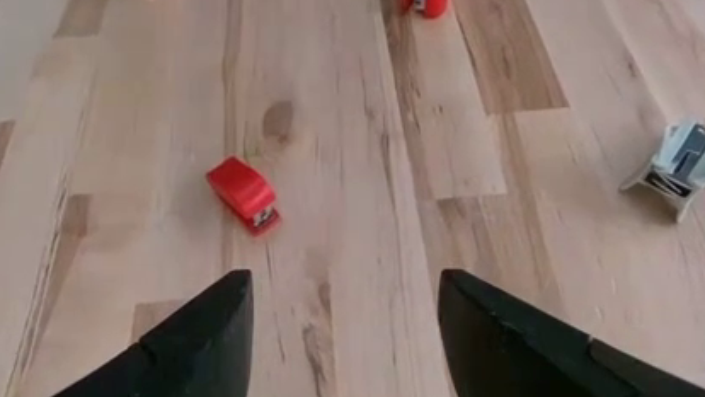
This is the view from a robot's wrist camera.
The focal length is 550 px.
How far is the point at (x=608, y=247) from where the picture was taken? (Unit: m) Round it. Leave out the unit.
0.25
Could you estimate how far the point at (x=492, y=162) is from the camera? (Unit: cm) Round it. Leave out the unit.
28
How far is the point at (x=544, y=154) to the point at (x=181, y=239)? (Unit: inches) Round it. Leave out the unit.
7
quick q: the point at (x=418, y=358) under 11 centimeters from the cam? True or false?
False.
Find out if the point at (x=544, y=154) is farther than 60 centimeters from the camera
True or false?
False.
